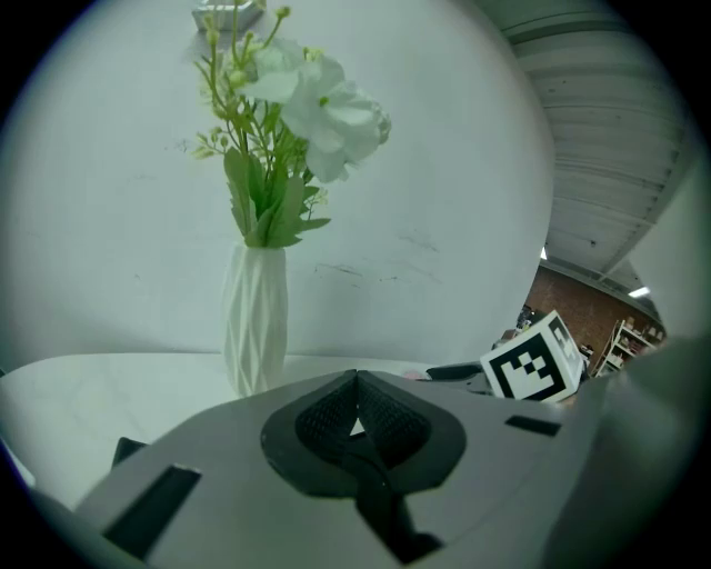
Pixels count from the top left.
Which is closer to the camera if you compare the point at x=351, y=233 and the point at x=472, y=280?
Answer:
the point at x=351, y=233
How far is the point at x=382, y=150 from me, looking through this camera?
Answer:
9.1 inches
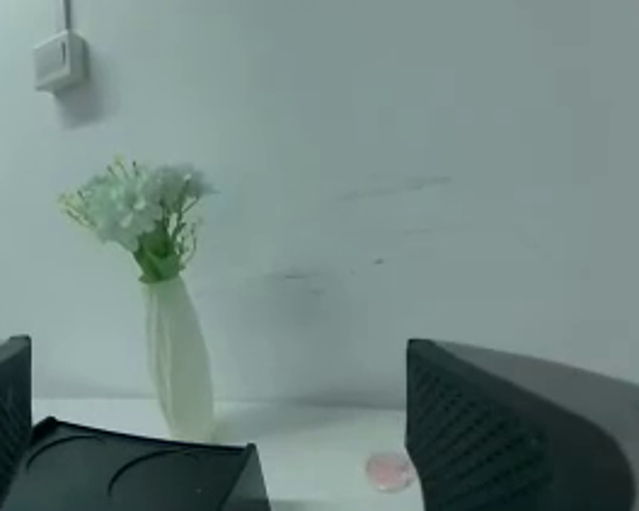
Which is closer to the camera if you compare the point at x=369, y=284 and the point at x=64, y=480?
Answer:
the point at x=64, y=480
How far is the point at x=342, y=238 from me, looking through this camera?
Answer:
18.7 inches
